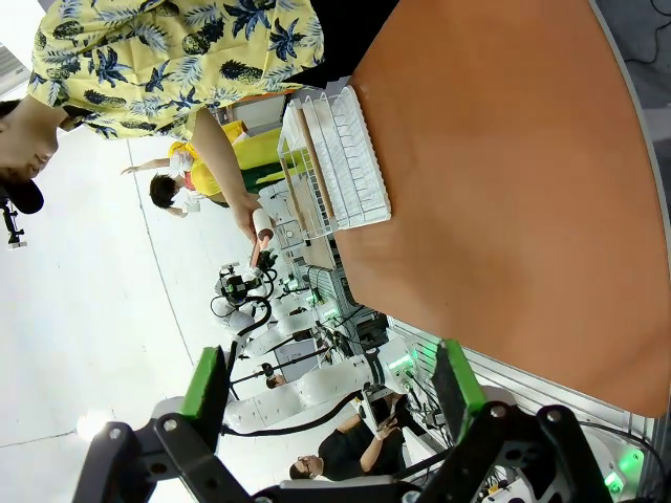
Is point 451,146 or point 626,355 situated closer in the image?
point 626,355

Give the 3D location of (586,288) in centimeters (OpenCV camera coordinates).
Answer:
(27.8, 3.3, 35.7)

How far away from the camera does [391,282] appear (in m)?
0.972

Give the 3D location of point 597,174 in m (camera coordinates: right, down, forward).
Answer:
(0.254, -0.082, 0.302)

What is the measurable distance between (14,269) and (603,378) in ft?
18.451

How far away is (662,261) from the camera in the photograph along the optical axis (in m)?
0.251

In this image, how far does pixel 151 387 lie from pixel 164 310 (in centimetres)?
98.0

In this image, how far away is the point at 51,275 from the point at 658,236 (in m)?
5.347

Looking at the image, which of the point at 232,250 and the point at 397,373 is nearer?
the point at 397,373

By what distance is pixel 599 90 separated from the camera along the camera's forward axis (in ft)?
0.863

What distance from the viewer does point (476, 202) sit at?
522mm

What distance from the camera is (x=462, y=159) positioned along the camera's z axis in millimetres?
517

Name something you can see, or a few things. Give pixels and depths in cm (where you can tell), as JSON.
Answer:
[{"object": "rack", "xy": [336, 161]}, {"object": "table", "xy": [503, 210], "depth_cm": 46.6}]

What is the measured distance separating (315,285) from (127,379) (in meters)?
2.835

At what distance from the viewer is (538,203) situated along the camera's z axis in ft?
1.308

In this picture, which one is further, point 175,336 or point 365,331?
point 175,336

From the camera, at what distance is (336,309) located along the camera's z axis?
2.414m

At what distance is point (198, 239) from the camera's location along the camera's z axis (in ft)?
14.969
